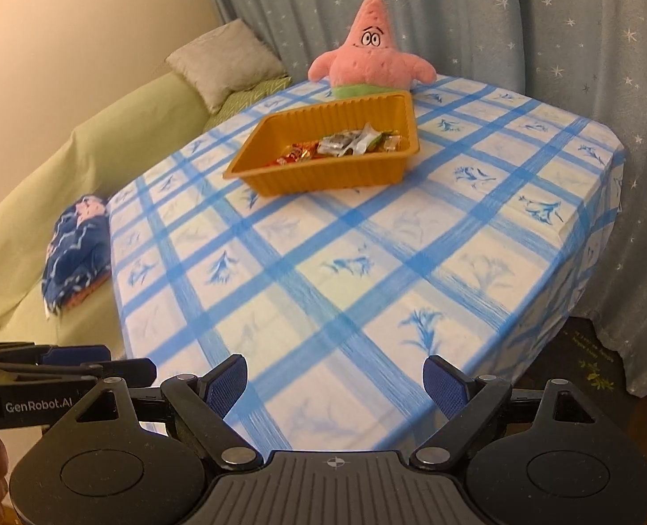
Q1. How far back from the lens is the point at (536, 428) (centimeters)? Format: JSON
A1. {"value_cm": 5.6}

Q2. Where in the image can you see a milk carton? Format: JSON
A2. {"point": null}

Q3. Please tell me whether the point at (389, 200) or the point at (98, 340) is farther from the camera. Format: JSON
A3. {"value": "point at (98, 340)"}

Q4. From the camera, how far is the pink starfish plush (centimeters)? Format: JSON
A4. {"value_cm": 53.4}

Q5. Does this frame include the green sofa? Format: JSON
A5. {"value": true}

